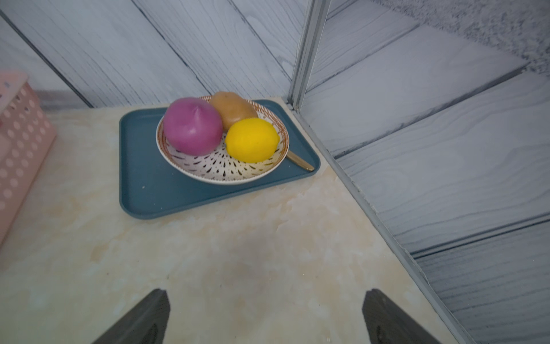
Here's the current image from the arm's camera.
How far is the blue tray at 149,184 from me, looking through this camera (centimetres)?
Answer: That's 26.3 cm.
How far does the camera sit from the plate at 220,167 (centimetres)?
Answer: Roughly 28.6 cm from the viewpoint.
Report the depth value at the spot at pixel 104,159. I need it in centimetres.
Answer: It's about 28.0 cm away.
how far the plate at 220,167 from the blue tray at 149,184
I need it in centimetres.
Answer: Straight line: 9.7 cm.
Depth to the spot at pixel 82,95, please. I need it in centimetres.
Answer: Roughly 35.4 cm from the viewpoint.
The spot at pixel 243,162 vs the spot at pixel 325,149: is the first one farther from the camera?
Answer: no
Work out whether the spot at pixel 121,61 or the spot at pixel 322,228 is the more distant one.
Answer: The spot at pixel 121,61 is further.
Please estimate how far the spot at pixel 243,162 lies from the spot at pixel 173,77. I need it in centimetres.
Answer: It's about 24.9 cm.
